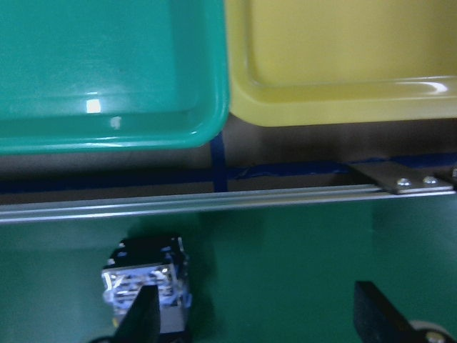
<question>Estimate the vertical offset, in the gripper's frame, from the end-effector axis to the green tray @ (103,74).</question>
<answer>The gripper's vertical error to the green tray @ (103,74), expressed in its own frame, is 0.114m up.</answer>
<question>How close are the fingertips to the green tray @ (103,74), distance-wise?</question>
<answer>From the fingertips, the distance to the green tray @ (103,74) comes to 0.165m.</answer>
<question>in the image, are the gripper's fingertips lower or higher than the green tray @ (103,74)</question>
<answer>In the image, the gripper's fingertips appear lower than the green tray @ (103,74).</answer>
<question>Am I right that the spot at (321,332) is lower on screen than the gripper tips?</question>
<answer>Yes.</answer>
